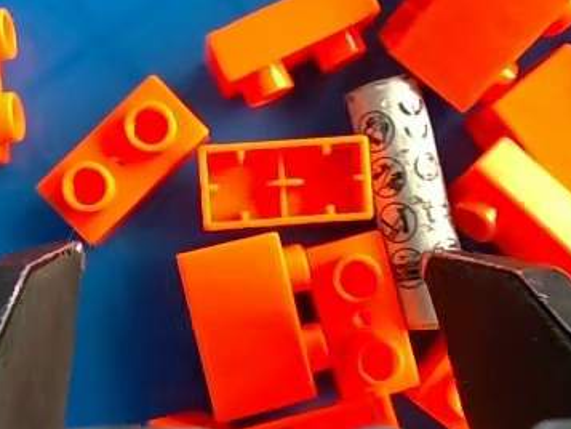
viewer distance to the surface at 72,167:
111mm
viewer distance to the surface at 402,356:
120mm
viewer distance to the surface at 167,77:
129mm
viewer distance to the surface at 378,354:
120mm
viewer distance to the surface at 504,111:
122mm
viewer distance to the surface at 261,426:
108mm
